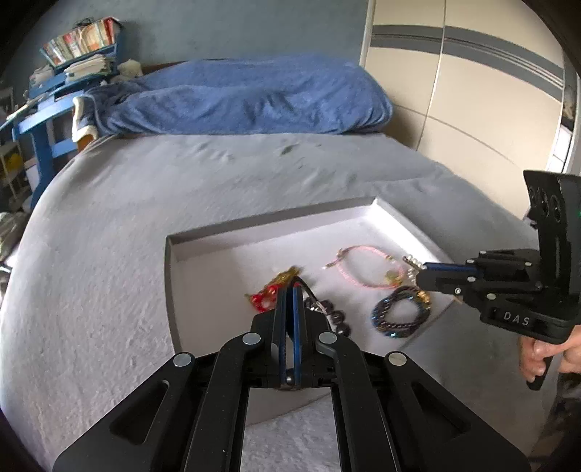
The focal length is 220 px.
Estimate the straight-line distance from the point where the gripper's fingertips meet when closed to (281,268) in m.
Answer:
0.111

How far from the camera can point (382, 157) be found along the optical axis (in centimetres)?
65.9

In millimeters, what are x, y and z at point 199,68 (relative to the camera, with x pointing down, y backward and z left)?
(-803, -750, 424)

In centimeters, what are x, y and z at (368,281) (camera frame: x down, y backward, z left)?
(4.6, -23.8, -8.7)

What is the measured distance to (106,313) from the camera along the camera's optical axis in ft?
0.522

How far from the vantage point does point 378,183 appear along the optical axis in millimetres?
478

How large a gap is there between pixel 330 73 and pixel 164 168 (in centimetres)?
86.9

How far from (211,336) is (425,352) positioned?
20.3 centimetres

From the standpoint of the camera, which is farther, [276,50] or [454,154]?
[276,50]

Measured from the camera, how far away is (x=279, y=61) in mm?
870

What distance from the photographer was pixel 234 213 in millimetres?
317

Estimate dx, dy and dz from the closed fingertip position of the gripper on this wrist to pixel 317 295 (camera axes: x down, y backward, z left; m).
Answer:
(0.020, -0.088, -0.027)

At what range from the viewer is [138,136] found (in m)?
0.612

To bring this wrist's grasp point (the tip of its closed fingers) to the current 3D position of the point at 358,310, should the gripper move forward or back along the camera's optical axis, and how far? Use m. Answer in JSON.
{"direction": "forward", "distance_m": 0.077}

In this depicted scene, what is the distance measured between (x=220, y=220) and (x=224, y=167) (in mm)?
186

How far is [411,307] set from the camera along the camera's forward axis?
0.212 meters

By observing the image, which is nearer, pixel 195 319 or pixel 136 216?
pixel 195 319

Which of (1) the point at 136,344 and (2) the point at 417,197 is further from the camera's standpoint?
(2) the point at 417,197

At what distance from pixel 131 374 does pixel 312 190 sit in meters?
0.384

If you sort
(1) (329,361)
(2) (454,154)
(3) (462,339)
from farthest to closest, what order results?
1. (2) (454,154)
2. (3) (462,339)
3. (1) (329,361)

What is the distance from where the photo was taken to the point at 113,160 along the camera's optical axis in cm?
44.3

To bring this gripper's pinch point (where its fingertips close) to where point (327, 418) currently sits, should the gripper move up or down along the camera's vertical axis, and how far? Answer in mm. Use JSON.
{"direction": "down", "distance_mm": 98}

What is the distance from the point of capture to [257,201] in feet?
1.150

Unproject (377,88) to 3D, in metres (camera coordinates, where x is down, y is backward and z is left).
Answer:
(-0.728, -0.834, -0.416)

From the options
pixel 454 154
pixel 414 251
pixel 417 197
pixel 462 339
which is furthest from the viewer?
pixel 454 154

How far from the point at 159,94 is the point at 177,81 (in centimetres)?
21.5

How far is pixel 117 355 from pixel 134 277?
3.73 inches
